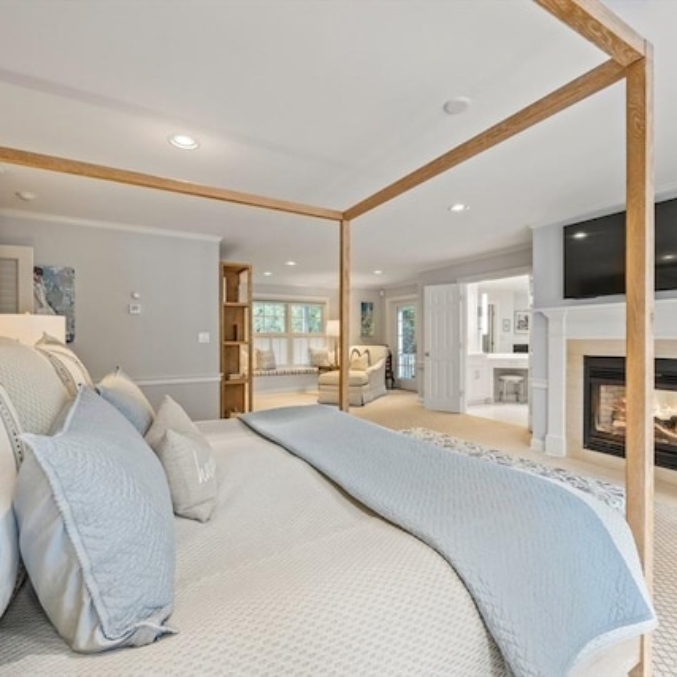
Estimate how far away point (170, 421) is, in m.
1.442
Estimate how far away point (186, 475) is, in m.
1.185
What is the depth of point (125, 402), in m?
1.464
